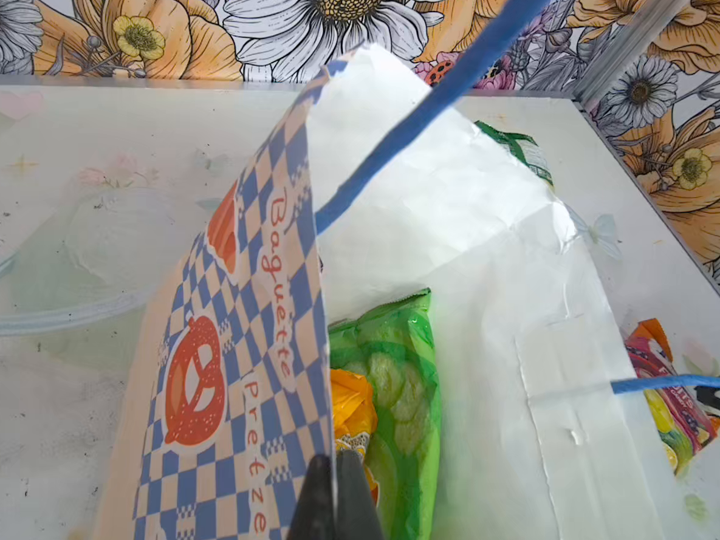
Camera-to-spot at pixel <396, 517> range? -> 26.4 cm
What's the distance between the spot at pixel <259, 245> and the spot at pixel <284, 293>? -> 2.3 cm
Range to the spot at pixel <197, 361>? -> 15.6 cm
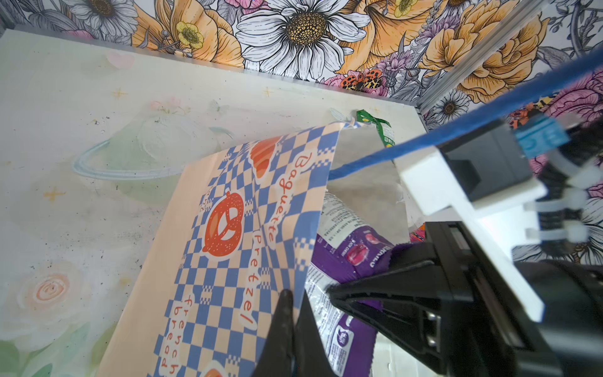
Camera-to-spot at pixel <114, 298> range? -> 30.2 cm
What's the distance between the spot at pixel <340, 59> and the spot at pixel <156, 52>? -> 49.6 cm
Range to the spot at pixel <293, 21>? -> 52.7 cm
